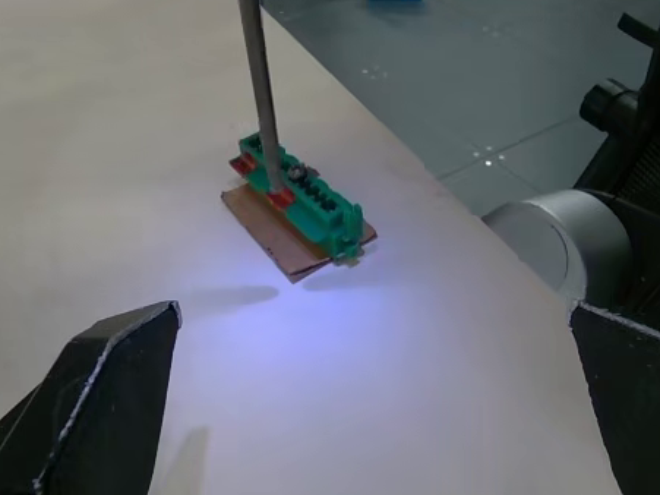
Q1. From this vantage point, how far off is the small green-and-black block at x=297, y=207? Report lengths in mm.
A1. 163 mm or so.

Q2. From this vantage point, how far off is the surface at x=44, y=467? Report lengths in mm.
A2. 59 mm or so.

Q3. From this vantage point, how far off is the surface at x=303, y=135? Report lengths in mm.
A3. 199 mm or so.

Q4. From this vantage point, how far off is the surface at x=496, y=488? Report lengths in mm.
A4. 106 mm or so.

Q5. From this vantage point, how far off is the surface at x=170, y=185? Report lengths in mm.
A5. 184 mm or so.

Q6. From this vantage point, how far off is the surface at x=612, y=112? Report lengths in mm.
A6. 490 mm or so.

